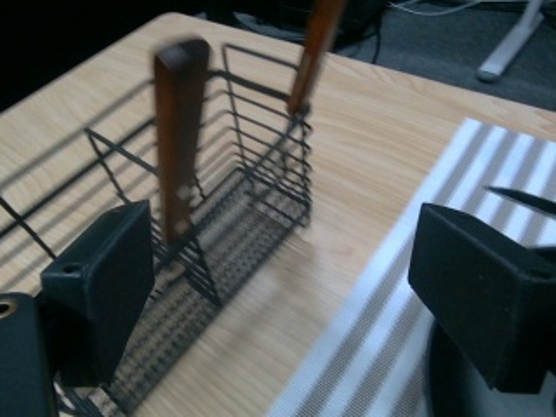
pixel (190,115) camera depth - 11.3 cm.
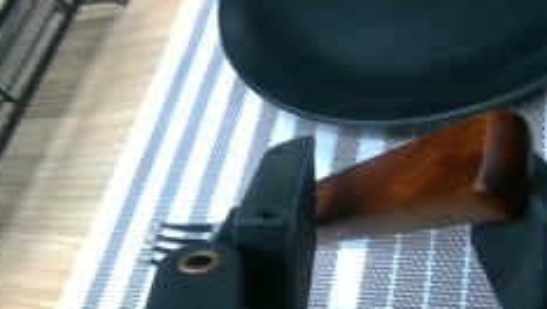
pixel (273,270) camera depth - 7.9 cm.
